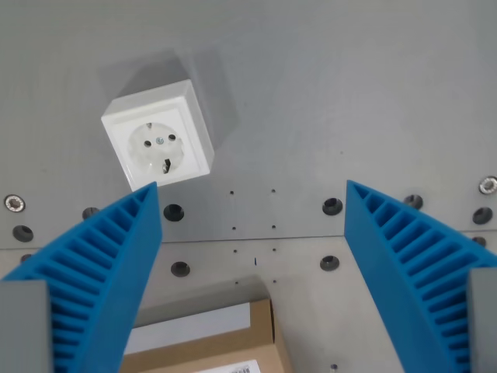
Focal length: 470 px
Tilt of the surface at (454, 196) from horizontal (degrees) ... 0
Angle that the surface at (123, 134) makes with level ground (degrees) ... 1
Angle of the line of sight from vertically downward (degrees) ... 26
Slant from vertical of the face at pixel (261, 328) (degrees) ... 0
